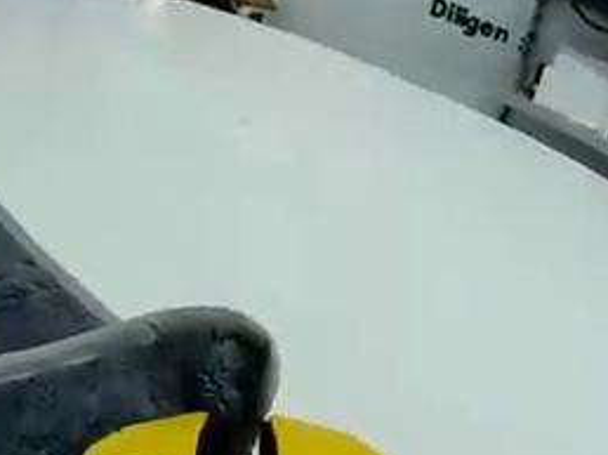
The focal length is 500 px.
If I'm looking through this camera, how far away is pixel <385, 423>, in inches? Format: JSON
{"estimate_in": 7.6}
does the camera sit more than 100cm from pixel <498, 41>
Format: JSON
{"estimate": true}
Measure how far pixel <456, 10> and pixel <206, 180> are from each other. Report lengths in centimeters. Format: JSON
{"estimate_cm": 252.7}
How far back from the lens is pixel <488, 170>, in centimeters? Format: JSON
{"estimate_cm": 55.5}
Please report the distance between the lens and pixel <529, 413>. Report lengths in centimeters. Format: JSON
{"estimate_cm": 22.0}
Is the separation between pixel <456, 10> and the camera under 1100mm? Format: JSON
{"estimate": false}
